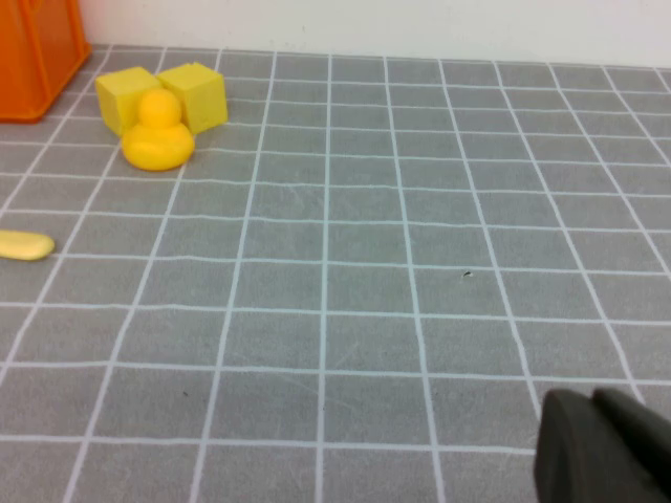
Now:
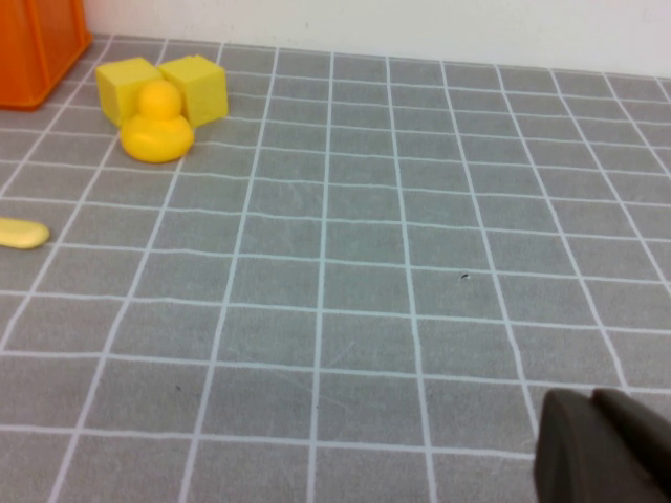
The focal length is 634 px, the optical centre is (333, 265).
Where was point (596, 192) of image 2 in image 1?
[597, 185]
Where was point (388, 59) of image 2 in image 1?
[386, 59]
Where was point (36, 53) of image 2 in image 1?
[36, 66]
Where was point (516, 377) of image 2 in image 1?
[521, 373]
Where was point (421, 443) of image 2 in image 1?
[428, 442]
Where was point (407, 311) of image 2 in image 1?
[410, 311]
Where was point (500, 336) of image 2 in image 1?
[504, 333]
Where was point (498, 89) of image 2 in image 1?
[497, 85]
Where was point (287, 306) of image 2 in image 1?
[291, 309]
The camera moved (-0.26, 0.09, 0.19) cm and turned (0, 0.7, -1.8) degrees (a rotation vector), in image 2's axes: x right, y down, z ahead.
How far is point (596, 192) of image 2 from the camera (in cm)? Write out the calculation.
In image 1: (597, 185)
Lens distortion: small
Without the rotation = (597, 185) rotated by (0, -0.7, 1.8) degrees = (590, 194)
Shift in x = 590 − 596 = -6 px, too small to triangulate
Depth ≈ 45.1 cm
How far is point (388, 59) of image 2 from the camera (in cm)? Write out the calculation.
In image 1: (386, 59)
Lens distortion: small
Without the rotation = (386, 59) rotated by (0, -0.7, 1.8) degrees = (385, 61)
Shift in x = 385 − 388 = -3 px, too small to triangulate
Depth ≈ 59.5 cm
